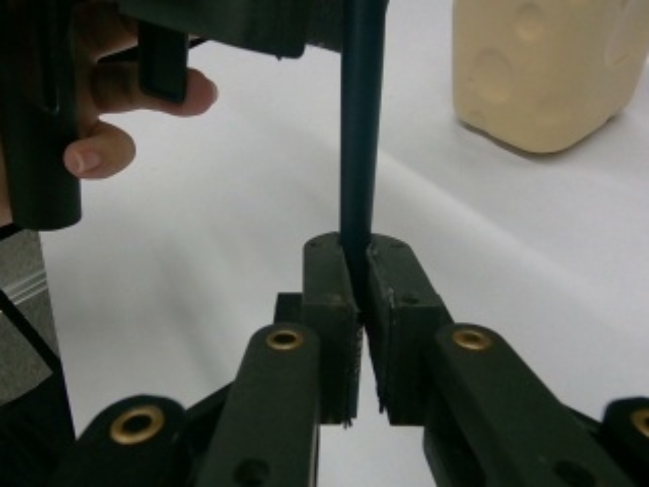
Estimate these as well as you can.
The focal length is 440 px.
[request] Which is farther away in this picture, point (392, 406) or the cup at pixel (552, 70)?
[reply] cup at pixel (552, 70)
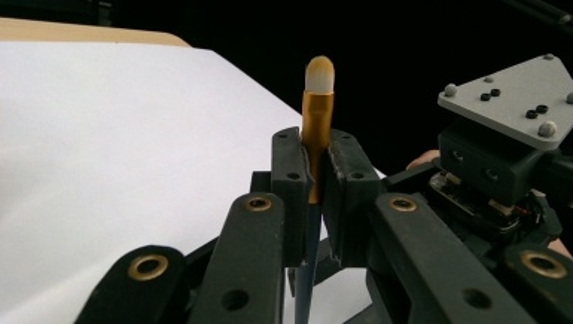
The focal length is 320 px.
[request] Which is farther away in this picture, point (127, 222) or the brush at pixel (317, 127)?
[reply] point (127, 222)
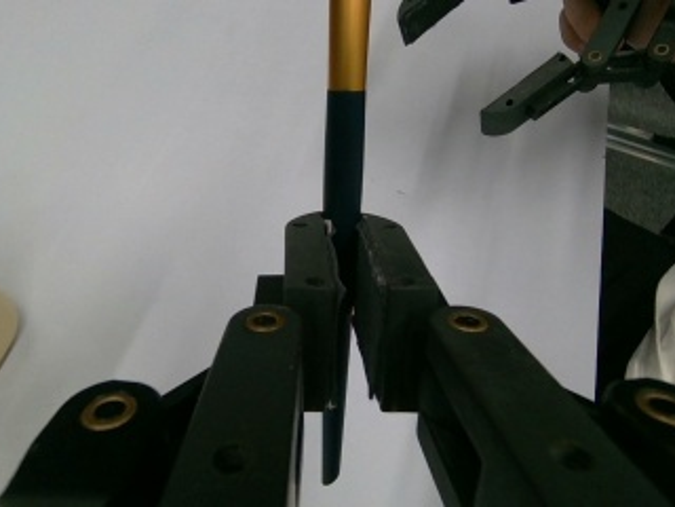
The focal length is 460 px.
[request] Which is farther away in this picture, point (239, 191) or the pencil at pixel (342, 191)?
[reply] point (239, 191)
